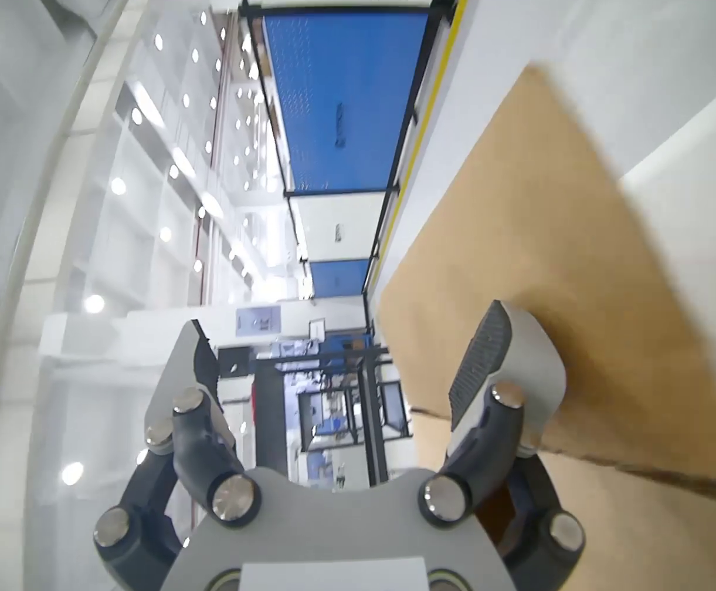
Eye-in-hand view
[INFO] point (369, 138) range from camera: 2.34 metres
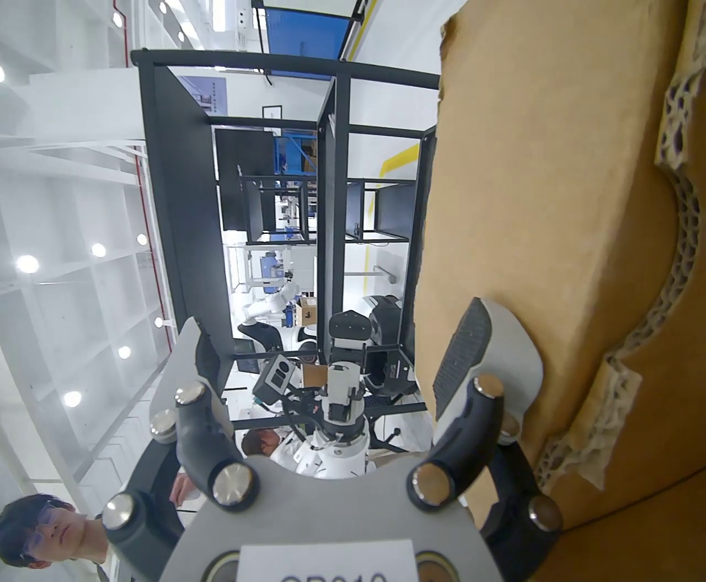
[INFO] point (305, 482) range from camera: 0.06 metres
